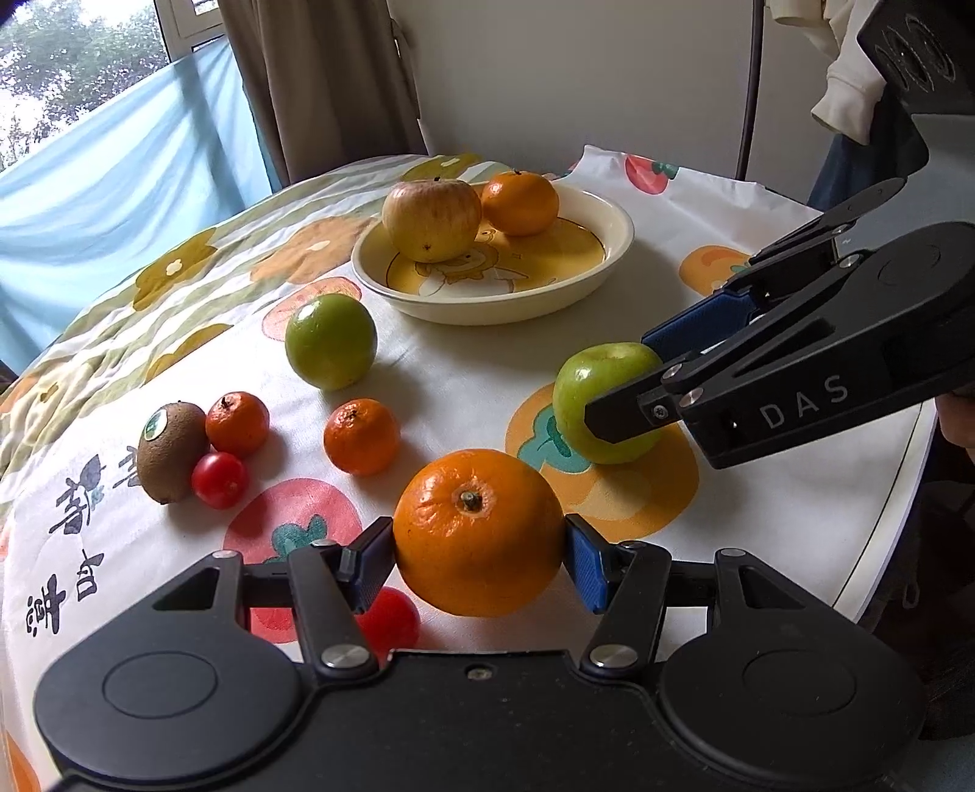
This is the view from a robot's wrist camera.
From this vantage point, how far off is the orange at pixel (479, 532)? 125 mm
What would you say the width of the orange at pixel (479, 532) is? 52 mm
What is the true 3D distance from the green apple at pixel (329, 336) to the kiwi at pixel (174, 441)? 105 mm
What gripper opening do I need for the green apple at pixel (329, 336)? 52 mm
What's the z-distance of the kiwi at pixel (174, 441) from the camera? 206 mm
